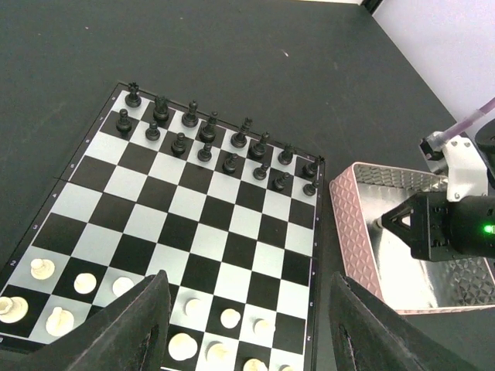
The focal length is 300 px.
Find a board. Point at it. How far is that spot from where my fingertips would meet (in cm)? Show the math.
Where the fingertips would meet: at (250, 292), depth ≈ 9.6 cm
Board: at (133, 210), depth ≈ 28.6 cm
Ahead = object depth - fingertip depth = 28.6 - 9.6 = 19.0 cm
Right of the fingertips ≈ -10.9 cm
Down from the fingertips ≈ -1.1 cm
Total distance = √(ahead² + right² + down²) = √(19.0² + (-10.9)² + (-1.1)²) = 21.9 cm
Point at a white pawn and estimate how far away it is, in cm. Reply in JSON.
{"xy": [42, 267], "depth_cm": 23.0}
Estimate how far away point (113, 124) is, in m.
0.32
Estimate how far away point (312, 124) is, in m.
0.45
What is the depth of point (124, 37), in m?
0.41
